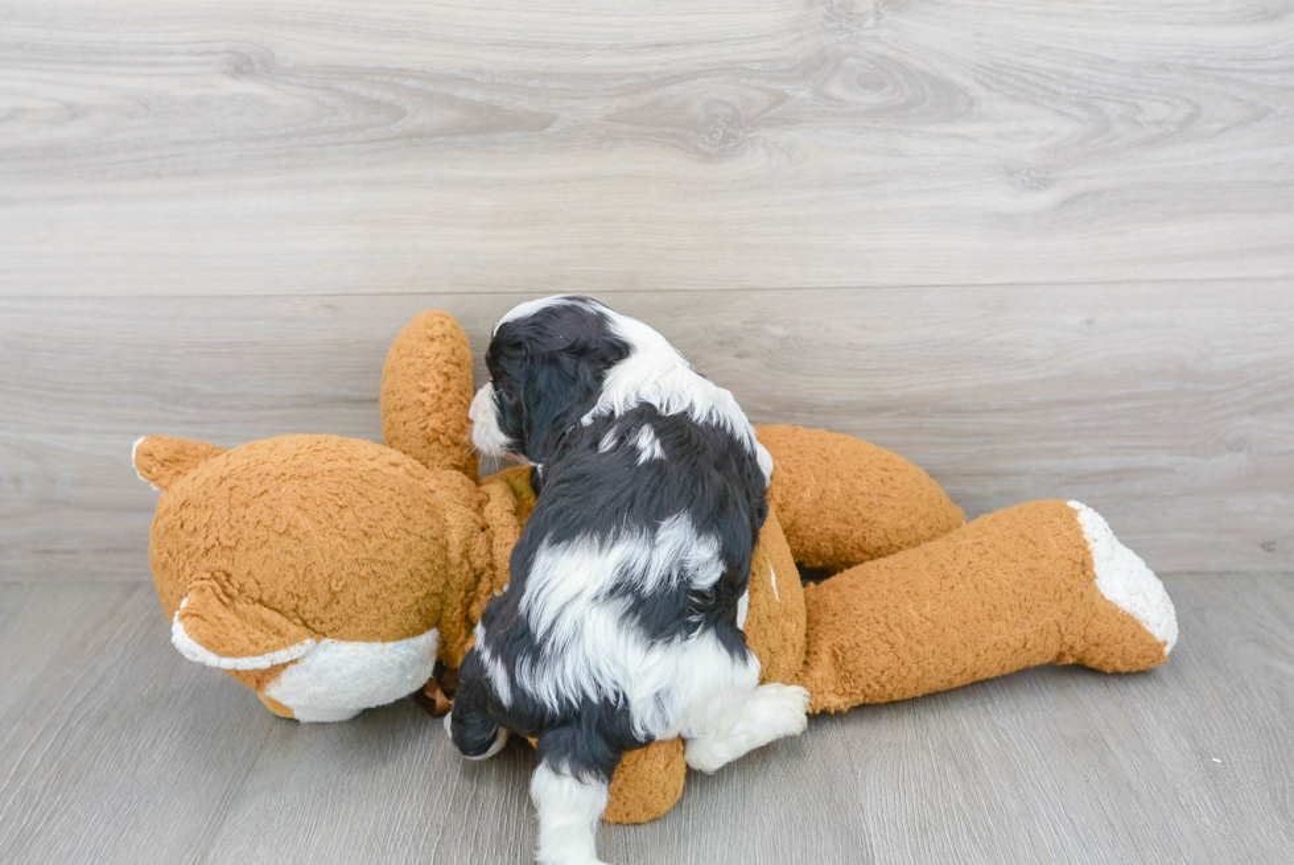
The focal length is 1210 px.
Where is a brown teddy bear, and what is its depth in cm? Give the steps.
Pixel: (442, 542)
Opposite edges: (157, 534), (1171, 605)
Apparent size = √((1171 - 157)² + (605 - 534)²) = 1016 px
Real size ≈ 55.0 cm
Depth = focal length · real size / apparent size = 1210 · 55.0 / 1016 = 65.5 cm
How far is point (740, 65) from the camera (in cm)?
69.7
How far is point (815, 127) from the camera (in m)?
0.707
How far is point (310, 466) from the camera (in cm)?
61.2
